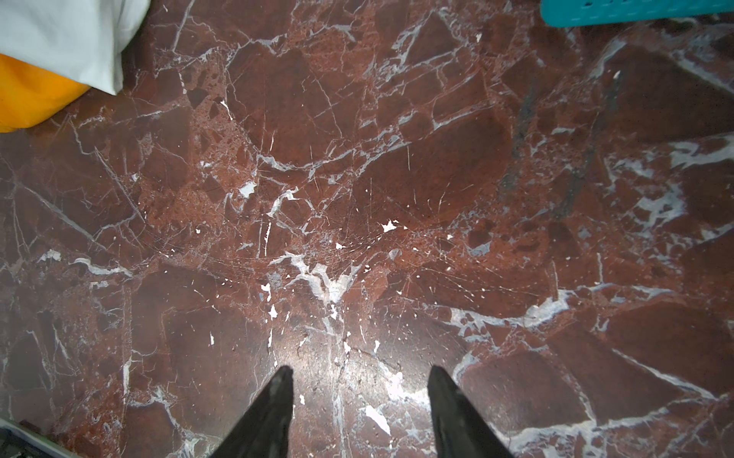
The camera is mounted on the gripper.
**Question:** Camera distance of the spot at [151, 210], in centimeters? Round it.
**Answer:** Approx. 32 cm.

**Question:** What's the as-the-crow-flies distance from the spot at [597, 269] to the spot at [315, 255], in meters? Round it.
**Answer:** Approx. 0.22 m.

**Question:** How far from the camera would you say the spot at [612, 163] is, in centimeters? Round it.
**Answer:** Approx. 19 cm.

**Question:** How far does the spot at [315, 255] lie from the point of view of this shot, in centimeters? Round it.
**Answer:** Approx. 25 cm.

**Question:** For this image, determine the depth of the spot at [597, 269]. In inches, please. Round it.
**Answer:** Approx. 7 in.

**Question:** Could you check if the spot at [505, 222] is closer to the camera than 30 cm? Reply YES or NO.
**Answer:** YES.

